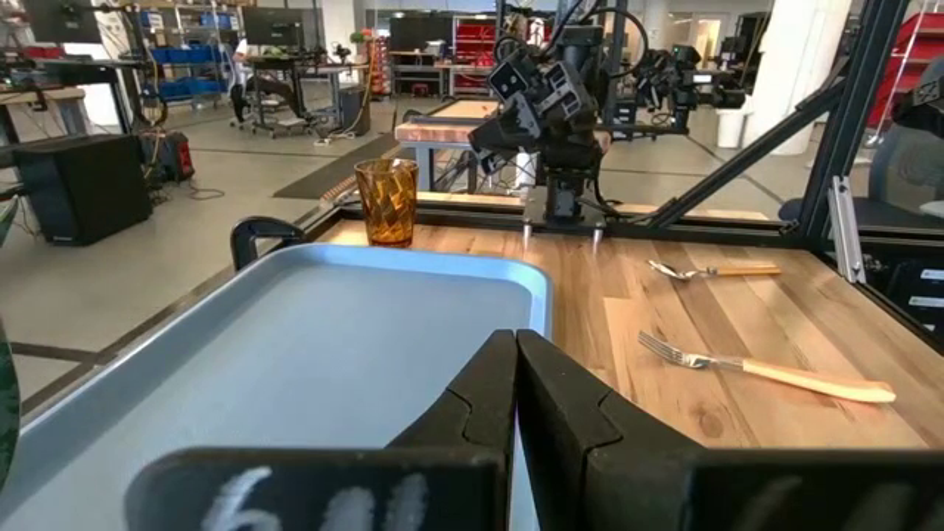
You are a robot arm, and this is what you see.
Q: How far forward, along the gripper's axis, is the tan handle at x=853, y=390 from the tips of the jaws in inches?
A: approx. 9.5 in
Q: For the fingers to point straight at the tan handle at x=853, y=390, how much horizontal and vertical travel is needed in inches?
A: 12.0 in right / 6.8 in down
